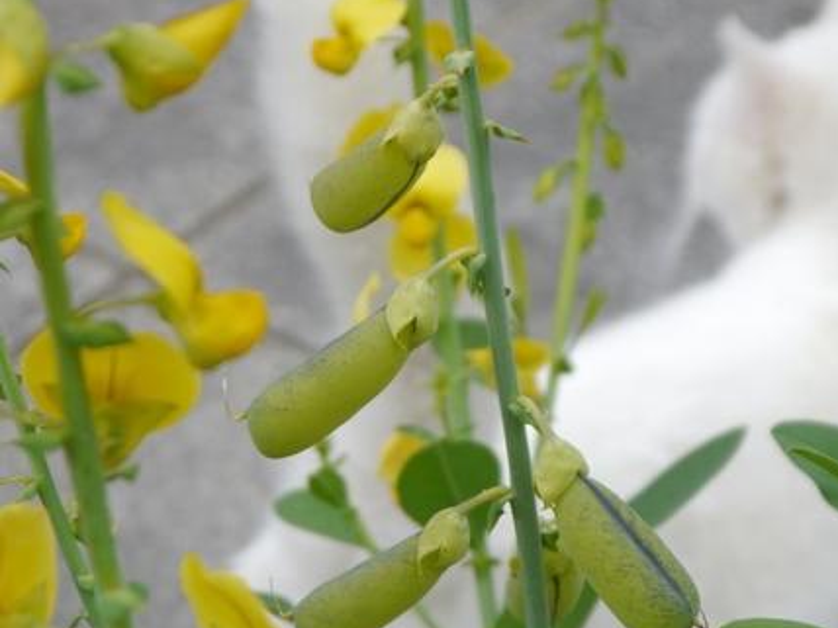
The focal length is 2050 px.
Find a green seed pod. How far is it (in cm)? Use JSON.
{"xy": [343, 374], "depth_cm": 33.6}
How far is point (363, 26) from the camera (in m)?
0.491
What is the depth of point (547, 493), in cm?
33.6
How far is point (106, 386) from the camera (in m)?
0.328
